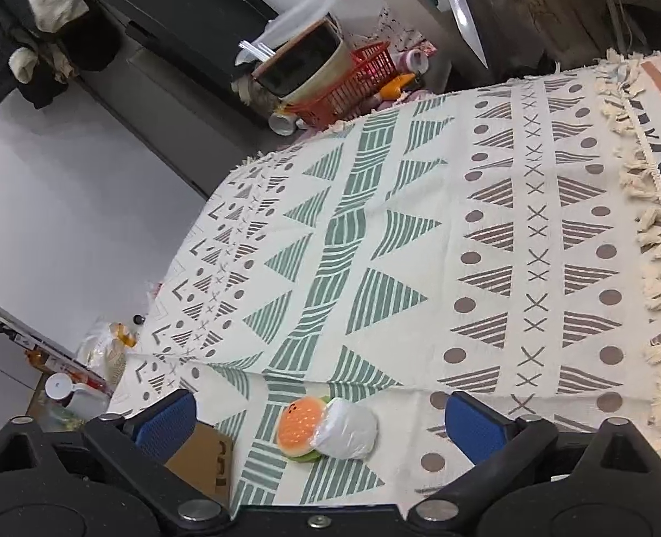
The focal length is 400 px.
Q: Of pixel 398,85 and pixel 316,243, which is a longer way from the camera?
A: pixel 398,85
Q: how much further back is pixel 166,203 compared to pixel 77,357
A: 0.433 m
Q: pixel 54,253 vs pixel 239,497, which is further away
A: pixel 54,253
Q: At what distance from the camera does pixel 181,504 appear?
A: 0.054 m
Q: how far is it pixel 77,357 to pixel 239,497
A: 1.227 m
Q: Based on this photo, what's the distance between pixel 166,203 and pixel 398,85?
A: 1.349 m
